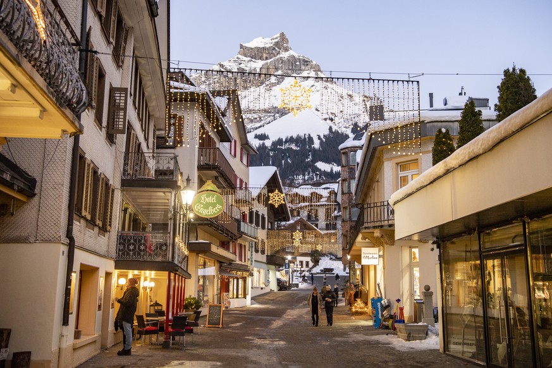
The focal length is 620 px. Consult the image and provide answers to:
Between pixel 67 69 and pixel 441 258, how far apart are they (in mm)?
10578

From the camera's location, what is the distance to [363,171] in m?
33.0

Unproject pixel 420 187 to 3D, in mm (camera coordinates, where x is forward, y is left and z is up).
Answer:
(13547, -3171, -76)

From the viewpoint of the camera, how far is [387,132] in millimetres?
25609

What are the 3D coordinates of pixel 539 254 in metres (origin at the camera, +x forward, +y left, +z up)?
(10.03, -4.28, -1.14)

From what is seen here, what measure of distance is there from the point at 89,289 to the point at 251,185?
40850mm

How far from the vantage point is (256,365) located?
1370 centimetres

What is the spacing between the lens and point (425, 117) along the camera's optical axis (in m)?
24.5

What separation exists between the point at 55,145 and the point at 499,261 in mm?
8868

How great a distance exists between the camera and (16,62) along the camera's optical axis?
586 cm

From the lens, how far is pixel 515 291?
10977mm

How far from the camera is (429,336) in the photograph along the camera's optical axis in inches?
719

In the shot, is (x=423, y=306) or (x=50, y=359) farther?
(x=423, y=306)

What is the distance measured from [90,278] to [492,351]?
9705 mm

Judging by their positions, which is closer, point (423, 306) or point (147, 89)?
point (423, 306)

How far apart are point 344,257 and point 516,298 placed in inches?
2199

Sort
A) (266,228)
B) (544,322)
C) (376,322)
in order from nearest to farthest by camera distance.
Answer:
(544,322) < (376,322) < (266,228)

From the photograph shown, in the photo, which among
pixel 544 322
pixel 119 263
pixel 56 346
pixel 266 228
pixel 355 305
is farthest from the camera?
pixel 266 228

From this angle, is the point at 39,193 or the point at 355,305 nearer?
the point at 39,193

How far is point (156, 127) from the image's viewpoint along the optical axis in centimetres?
2905

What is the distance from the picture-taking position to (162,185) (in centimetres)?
1981

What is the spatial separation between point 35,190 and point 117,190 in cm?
677

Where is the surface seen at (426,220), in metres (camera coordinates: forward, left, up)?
(13.20, -3.21, -0.79)
